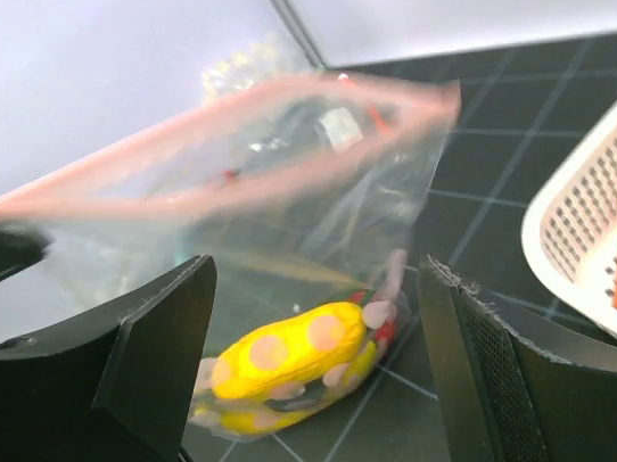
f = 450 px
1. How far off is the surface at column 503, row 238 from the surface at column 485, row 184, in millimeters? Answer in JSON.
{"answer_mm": 84}
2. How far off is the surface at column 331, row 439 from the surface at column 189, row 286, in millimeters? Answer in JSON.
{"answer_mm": 331}
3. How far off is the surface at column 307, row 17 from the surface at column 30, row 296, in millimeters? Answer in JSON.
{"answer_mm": 745}
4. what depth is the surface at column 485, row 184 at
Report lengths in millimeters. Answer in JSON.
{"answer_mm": 496}
